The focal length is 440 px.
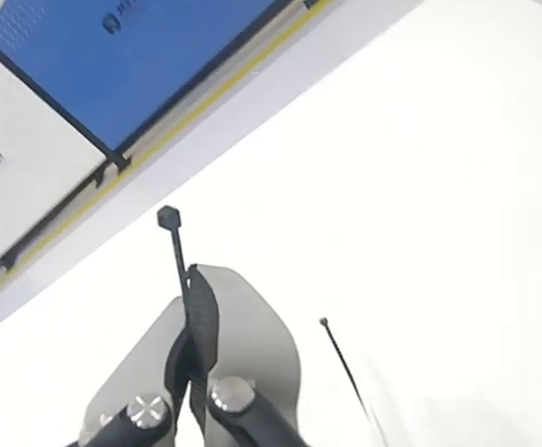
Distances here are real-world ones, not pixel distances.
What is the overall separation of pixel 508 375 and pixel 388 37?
0.39 meters

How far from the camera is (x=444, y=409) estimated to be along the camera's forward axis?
232mm

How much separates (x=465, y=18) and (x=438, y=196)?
201 mm

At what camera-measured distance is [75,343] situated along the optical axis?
0.51 m

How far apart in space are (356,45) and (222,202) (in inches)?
56.26

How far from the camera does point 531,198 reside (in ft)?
0.95

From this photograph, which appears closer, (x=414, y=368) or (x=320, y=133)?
(x=414, y=368)

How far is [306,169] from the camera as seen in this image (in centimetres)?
44.9

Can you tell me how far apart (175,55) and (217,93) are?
12.90 inches

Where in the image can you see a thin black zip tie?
(176, 244)

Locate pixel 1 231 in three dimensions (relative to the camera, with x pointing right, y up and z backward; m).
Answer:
(-1.880, -0.042, -2.660)

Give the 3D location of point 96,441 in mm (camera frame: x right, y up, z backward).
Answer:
(-33, -41, -68)

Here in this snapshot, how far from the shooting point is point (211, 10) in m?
2.26

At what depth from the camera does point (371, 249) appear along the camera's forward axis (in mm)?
337

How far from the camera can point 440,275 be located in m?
0.29

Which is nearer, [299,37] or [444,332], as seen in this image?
[444,332]

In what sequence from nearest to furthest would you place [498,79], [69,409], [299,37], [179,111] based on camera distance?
[498,79]
[69,409]
[299,37]
[179,111]

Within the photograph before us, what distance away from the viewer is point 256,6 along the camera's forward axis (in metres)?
2.30
